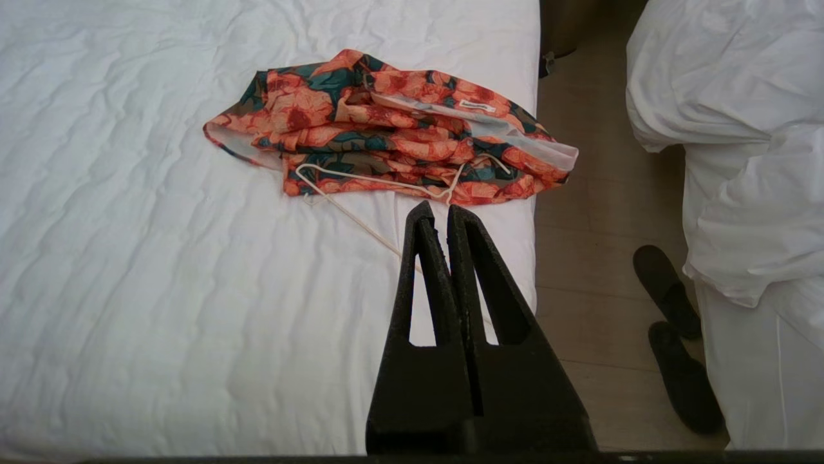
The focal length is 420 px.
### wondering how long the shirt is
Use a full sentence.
Based on the photo, the length of the shirt is estimated at 539 mm.

